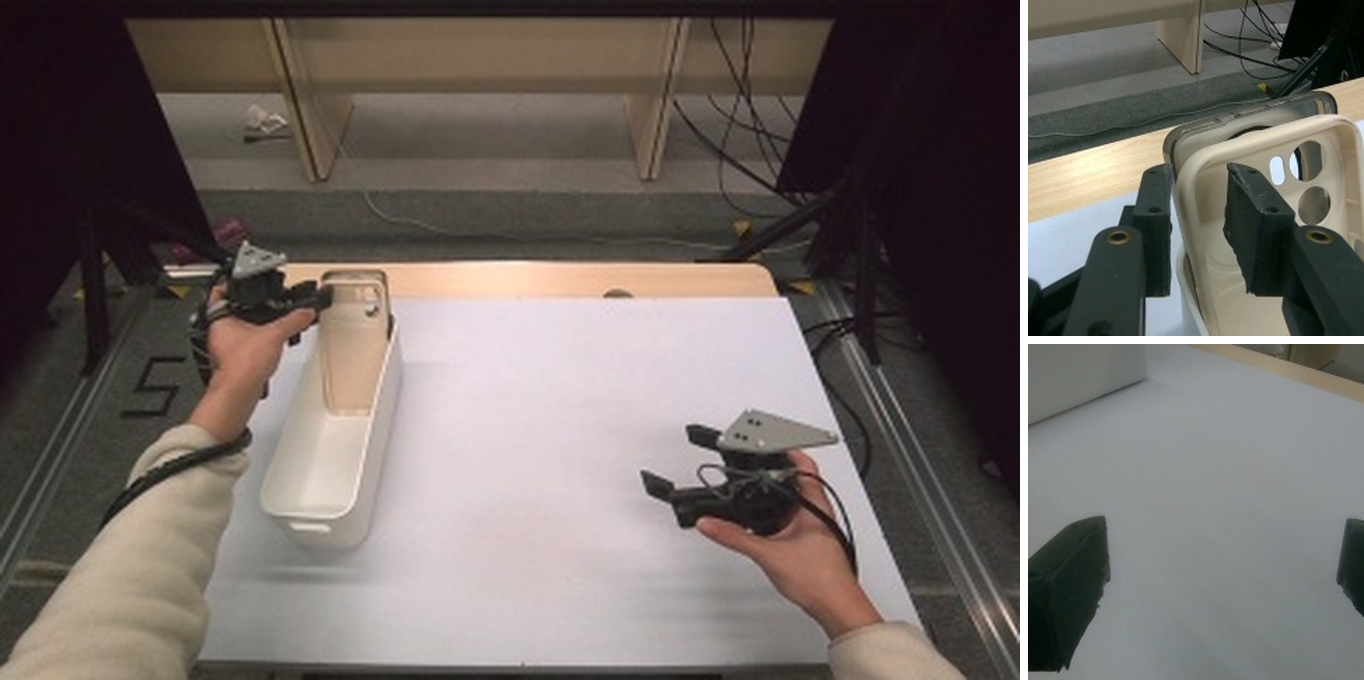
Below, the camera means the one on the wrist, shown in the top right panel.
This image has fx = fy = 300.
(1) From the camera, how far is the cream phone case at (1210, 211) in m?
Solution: Approximately 0.098m
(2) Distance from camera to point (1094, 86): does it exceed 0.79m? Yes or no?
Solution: Yes
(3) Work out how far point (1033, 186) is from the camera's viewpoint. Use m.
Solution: Approximately 0.302m
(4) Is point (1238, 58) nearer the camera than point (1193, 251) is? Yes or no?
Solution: No
